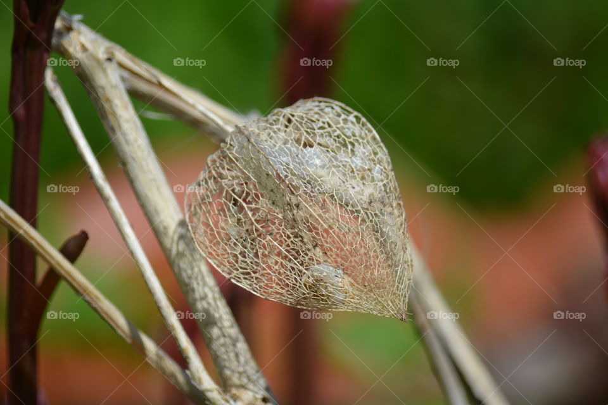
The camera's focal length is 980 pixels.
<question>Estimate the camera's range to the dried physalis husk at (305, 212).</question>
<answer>139 mm</answer>
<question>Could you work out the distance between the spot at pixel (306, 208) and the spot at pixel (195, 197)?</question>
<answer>18 mm</answer>
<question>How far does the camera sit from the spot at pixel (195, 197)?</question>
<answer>146 mm</answer>
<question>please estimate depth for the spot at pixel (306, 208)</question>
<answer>139 mm</answer>
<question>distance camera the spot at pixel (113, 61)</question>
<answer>149 mm</answer>
